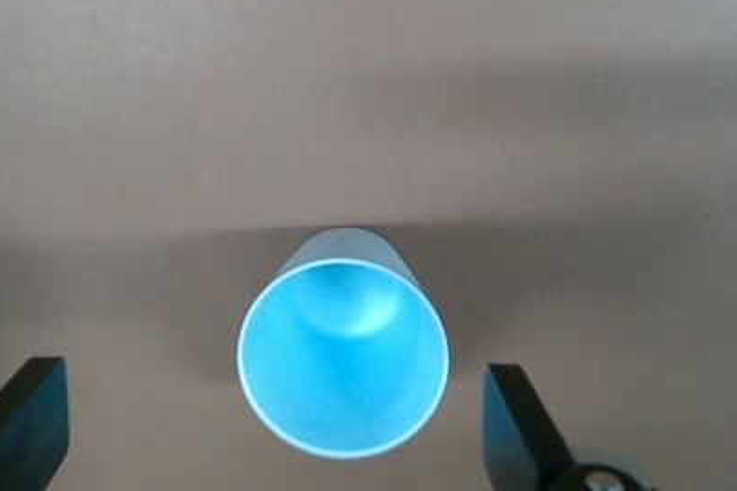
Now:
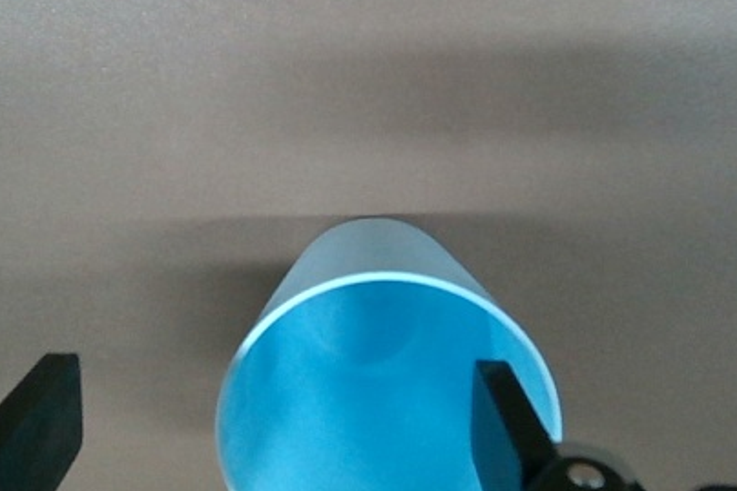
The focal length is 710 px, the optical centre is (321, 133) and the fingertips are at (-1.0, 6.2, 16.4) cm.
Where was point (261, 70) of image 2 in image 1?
[265, 125]
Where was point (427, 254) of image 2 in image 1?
[377, 249]
